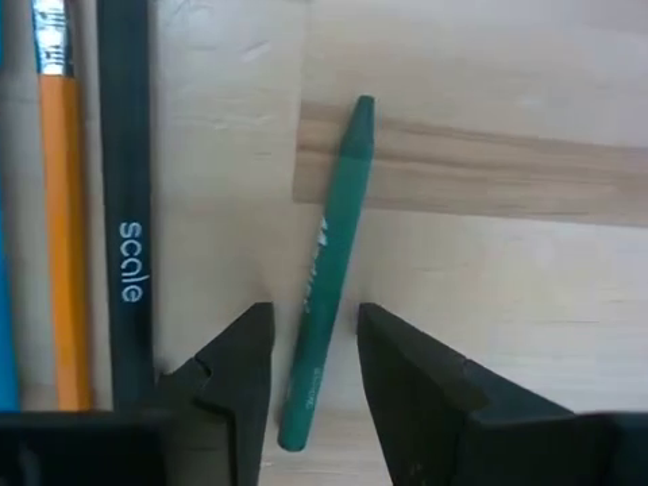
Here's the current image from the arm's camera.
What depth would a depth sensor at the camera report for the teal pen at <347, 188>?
9.7 cm
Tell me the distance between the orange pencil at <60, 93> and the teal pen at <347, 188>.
6.2 cm
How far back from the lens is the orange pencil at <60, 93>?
8.5 cm
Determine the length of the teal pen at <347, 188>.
8.8 cm
